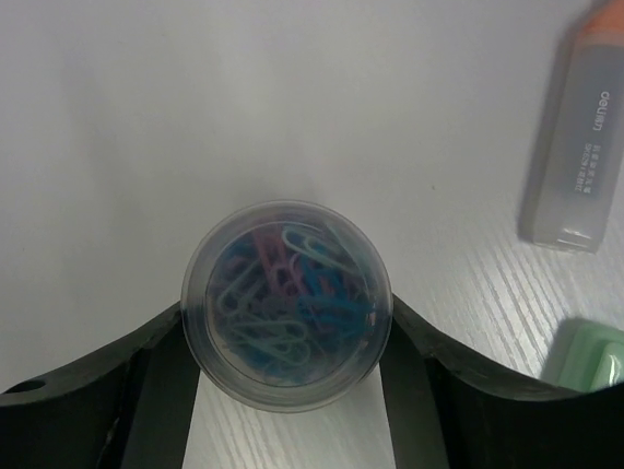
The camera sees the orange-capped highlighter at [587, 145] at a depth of 16.0 centimetres.
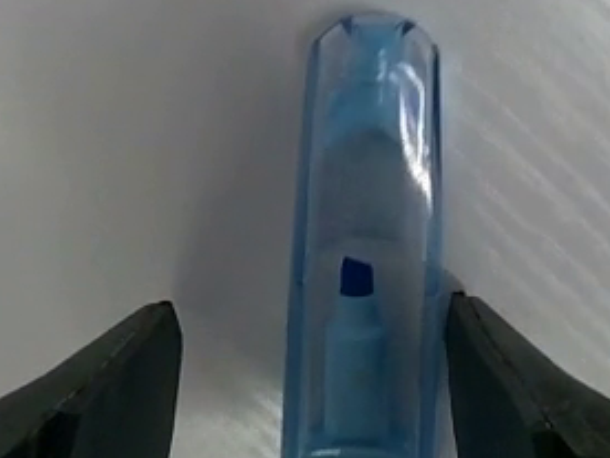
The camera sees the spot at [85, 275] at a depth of 15.8 centimetres.
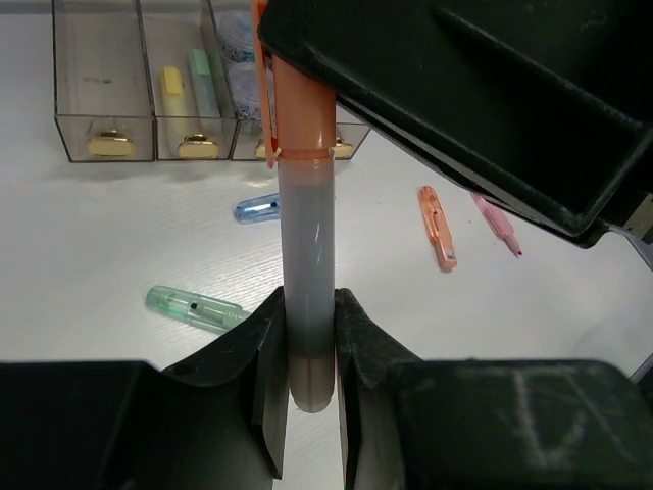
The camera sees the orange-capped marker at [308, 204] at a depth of 9.8 centimetres.
